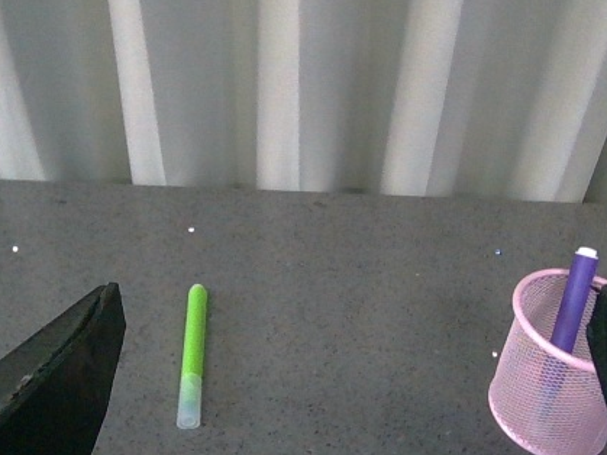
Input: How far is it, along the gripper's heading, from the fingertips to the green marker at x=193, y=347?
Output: 247 millimeters
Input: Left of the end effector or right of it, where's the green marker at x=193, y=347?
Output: left
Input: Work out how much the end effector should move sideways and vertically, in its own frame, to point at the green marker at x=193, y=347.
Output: left by 89 millimeters, down by 259 millimeters
